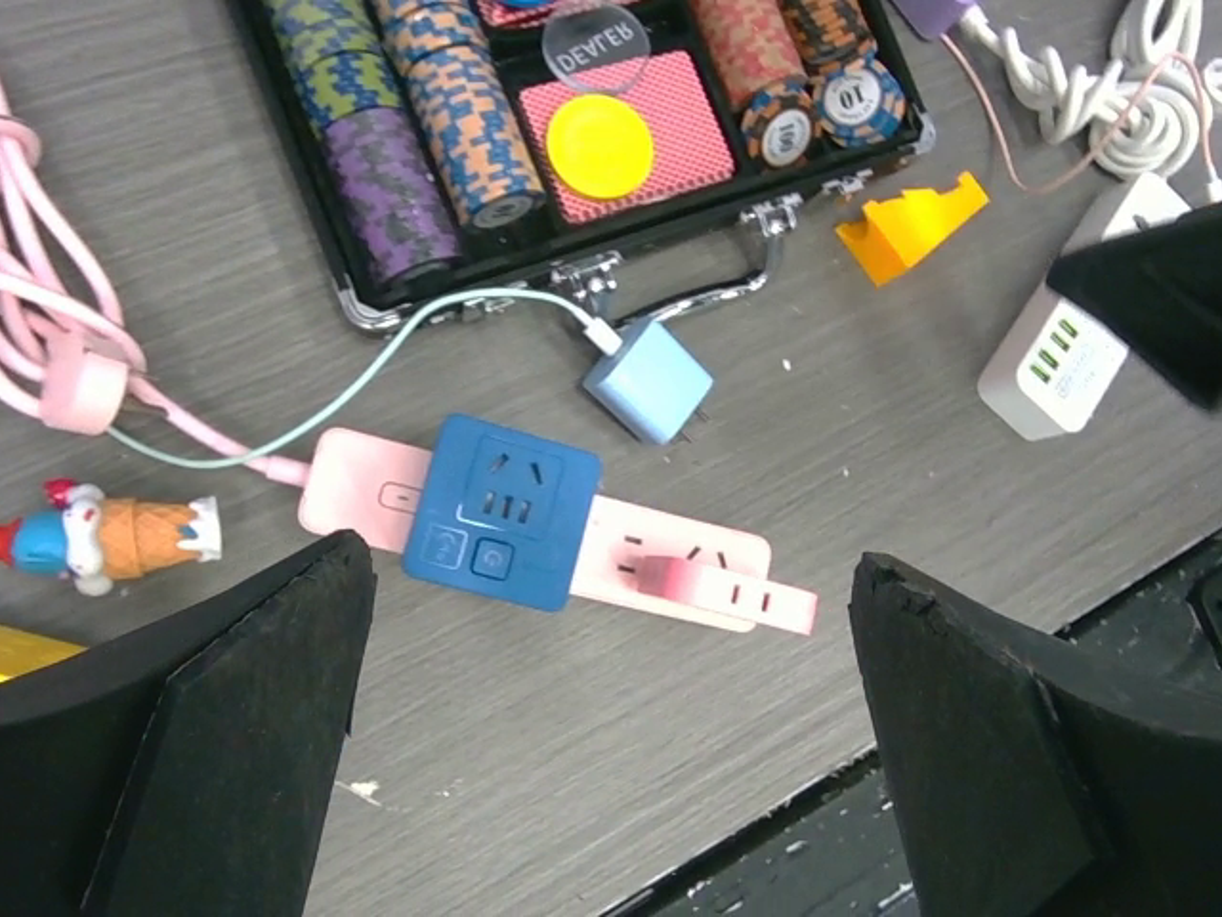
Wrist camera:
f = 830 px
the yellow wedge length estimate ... 7 centimeters
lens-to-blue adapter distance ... 29 centimeters
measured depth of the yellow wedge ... 41 centimeters
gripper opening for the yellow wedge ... 3 centimeters
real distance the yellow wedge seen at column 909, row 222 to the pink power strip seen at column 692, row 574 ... 22 centimeters
